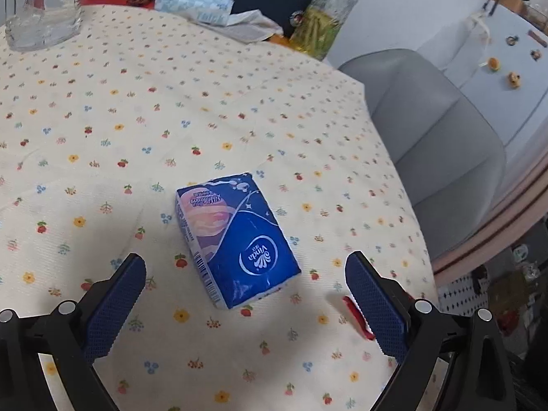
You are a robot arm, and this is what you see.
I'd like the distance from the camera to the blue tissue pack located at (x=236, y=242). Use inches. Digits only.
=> 5
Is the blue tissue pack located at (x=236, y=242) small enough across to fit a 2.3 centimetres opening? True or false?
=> False.
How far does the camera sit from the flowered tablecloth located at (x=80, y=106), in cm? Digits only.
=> 18
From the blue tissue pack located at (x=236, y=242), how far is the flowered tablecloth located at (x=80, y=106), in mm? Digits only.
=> 172
